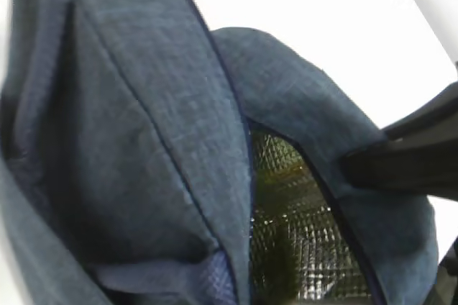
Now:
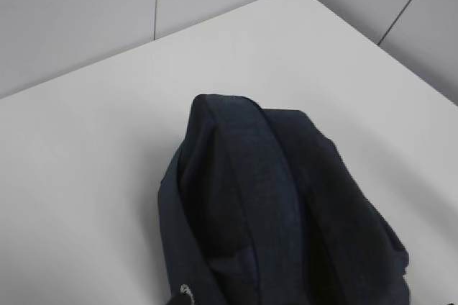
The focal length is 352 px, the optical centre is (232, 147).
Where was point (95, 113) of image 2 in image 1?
out of view
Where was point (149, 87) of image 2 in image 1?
out of view
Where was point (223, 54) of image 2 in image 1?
out of view
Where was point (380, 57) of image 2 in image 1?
out of view
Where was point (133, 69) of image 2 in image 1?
out of view
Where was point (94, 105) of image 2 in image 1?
out of view
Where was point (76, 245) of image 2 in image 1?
out of view
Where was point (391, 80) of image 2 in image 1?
[393, 11]
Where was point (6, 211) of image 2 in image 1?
out of view
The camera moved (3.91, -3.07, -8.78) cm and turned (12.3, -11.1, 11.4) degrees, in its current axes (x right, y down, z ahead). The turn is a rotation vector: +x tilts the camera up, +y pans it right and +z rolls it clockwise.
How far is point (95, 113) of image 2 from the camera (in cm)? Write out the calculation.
In image 1: out of view, so can't triangulate
Depth by eye ~ 47.2 cm
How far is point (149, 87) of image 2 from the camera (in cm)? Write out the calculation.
In image 1: out of view, so can't triangulate
Depth by eye ~ 51.7 cm
